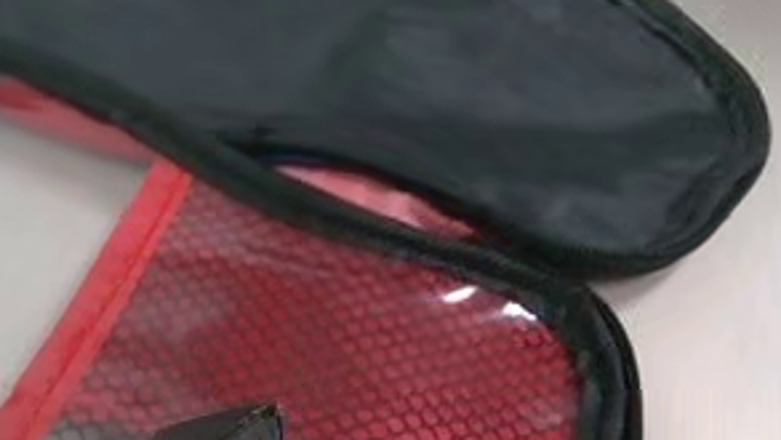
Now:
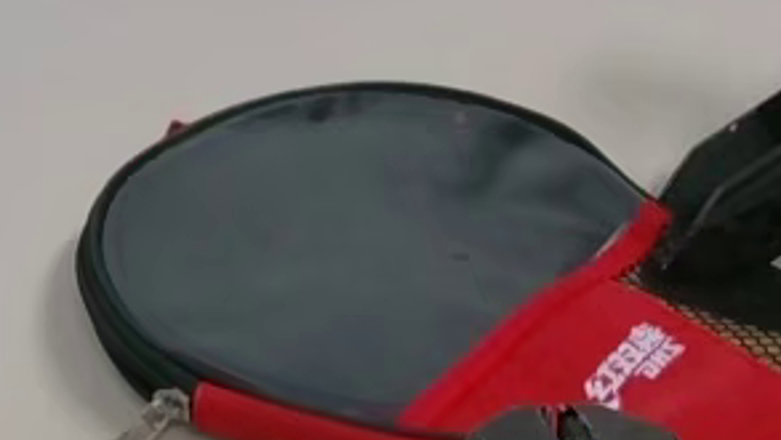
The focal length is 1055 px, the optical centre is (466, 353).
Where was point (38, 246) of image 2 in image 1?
out of view
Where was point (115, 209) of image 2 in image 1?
out of view
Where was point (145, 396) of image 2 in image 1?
out of view
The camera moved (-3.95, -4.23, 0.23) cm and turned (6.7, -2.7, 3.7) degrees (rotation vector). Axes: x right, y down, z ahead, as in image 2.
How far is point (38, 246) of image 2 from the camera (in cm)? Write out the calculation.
Same point in image 1: out of view, so can't triangulate
Estimated depth ≈ 33.6 cm
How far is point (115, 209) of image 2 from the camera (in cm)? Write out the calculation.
Same point in image 1: out of view, so can't triangulate
Estimated depth ≈ 33.1 cm
